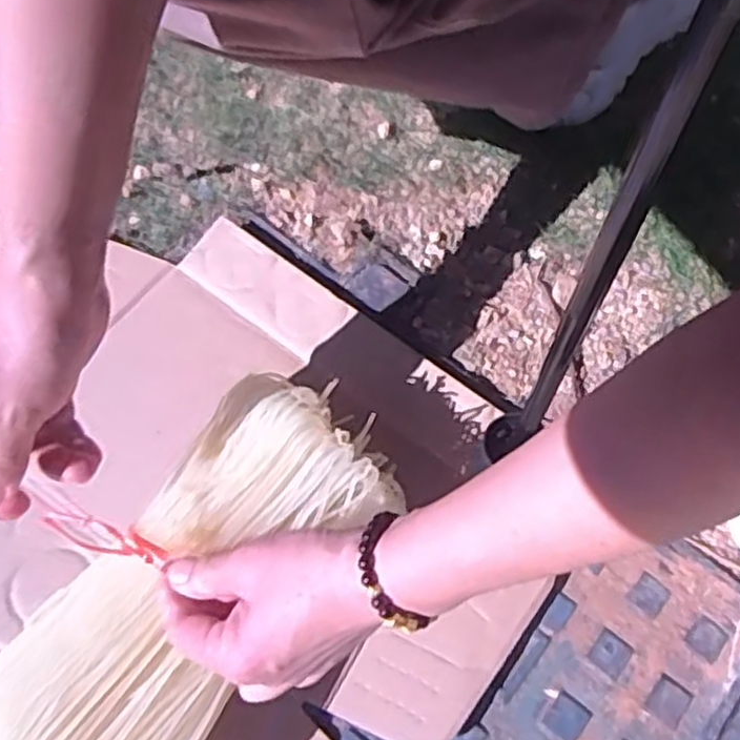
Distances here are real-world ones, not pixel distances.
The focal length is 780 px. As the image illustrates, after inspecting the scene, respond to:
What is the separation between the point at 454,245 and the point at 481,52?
0.148 metres

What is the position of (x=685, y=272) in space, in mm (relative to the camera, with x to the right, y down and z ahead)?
(261, -81, 600)

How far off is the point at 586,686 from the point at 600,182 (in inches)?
15.91

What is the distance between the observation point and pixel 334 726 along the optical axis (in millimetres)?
488

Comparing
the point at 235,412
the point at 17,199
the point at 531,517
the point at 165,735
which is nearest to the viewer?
the point at 531,517

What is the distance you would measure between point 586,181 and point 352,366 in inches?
10.50

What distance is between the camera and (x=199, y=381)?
58.0 centimetres

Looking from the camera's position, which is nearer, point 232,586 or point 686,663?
point 232,586

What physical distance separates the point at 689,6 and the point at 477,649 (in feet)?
1.790

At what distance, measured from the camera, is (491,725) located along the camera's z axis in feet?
1.586

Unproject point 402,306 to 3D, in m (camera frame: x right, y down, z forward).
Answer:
(0.029, -0.049, 0.593)

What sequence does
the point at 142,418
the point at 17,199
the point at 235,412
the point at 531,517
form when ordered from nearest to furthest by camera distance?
1. the point at 531,517
2. the point at 17,199
3. the point at 235,412
4. the point at 142,418

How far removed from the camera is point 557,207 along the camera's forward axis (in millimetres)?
636

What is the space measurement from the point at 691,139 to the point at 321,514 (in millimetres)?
505

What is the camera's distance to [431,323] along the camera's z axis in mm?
590

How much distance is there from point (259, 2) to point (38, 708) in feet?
1.150

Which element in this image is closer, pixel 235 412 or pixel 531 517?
pixel 531 517

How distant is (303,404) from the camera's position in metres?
0.459

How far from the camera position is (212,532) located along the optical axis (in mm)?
439

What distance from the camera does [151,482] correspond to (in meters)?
0.545

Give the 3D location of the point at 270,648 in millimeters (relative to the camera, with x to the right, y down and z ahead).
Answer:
(-39, 121, 355)

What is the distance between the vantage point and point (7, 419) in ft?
1.204
